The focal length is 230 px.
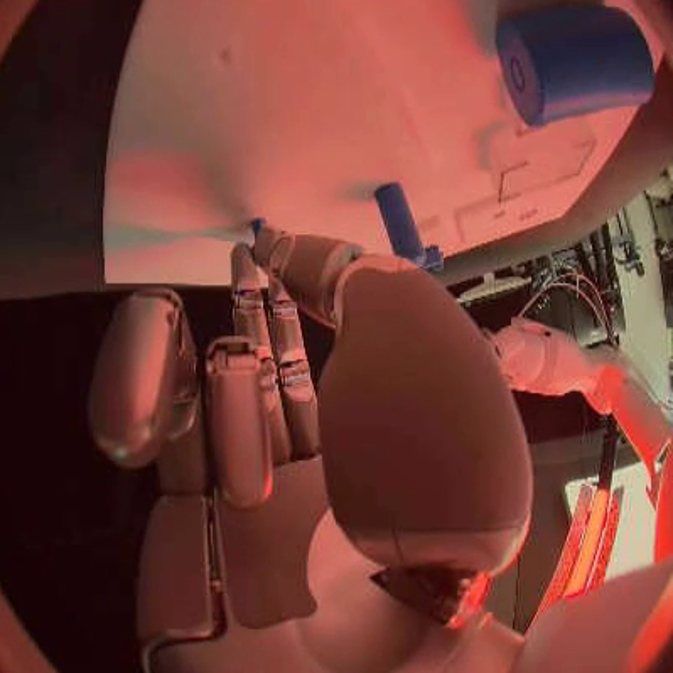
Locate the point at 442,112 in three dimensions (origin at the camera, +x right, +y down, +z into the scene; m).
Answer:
(0.050, -0.083, 0.079)

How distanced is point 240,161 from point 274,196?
35mm

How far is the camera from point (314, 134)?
0.083 metres

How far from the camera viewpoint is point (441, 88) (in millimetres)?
67

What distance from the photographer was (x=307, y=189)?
0.121 meters

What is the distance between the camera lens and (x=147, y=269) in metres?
0.149

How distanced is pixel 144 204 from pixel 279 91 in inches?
3.31

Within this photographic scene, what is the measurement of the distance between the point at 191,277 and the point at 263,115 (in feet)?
0.570

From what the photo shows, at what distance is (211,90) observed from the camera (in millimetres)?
50

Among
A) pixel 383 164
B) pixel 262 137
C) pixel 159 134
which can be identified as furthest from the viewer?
pixel 383 164

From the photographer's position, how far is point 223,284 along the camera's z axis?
24.1 centimetres

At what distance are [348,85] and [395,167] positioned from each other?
0.203ft

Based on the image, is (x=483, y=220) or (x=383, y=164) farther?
(x=483, y=220)

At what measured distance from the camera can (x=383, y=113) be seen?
7.9 centimetres

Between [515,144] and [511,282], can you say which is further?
[511,282]

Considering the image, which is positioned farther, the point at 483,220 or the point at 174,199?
the point at 483,220

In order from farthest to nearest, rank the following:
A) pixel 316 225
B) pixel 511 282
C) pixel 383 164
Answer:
pixel 511 282 → pixel 316 225 → pixel 383 164

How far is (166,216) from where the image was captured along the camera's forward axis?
100 millimetres

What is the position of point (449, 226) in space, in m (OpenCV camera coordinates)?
(0.118, -0.090, 0.210)

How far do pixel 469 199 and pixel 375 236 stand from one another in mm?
91

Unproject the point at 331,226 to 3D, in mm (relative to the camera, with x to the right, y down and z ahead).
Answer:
(-4, -70, 172)

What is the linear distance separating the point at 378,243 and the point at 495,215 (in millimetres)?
130

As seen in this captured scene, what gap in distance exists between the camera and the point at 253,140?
0.076 metres
